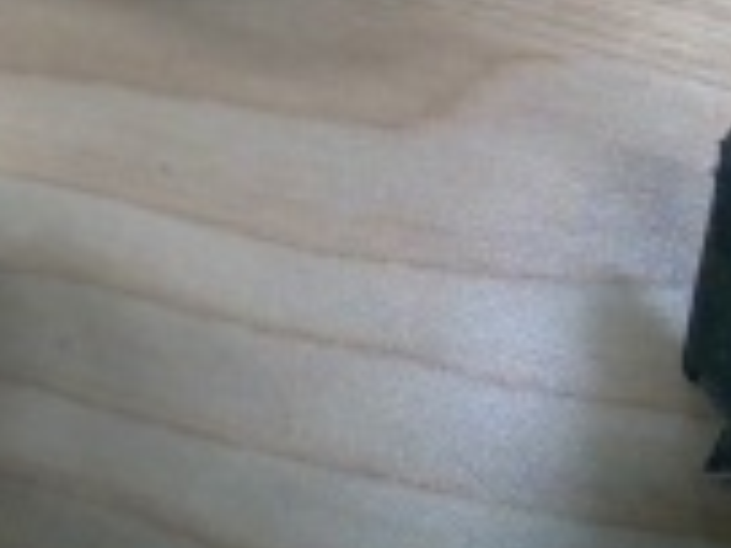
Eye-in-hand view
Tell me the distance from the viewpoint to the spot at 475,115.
approx. 119 millimeters
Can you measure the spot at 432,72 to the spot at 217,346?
approx. 37 millimeters
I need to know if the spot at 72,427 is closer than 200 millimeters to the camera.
yes
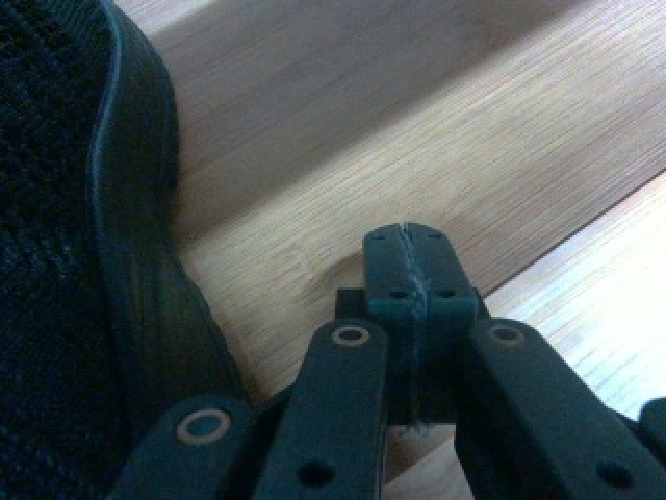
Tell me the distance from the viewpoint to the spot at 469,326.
approx. 75 millimeters
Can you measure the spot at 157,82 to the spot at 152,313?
approx. 89 millimeters
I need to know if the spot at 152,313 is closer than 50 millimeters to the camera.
no
